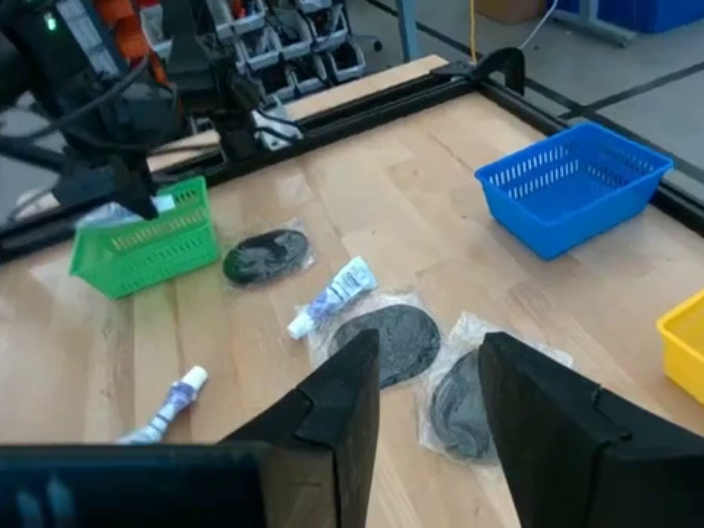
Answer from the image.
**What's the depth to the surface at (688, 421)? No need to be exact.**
About 31 centimeters.

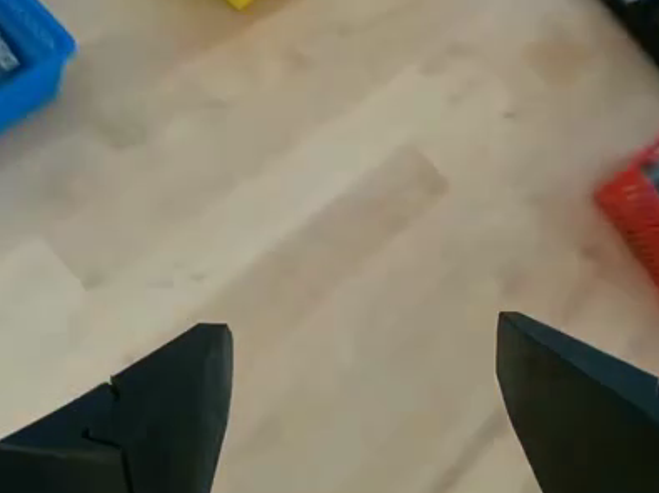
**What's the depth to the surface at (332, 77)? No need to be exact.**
About 41 centimeters.

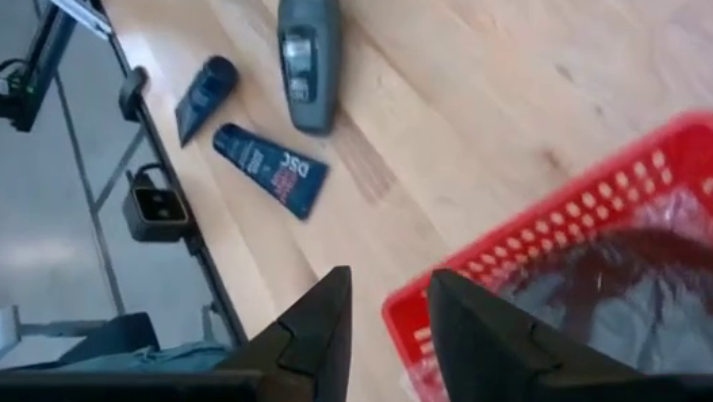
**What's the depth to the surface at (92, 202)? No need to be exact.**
About 231 centimeters.

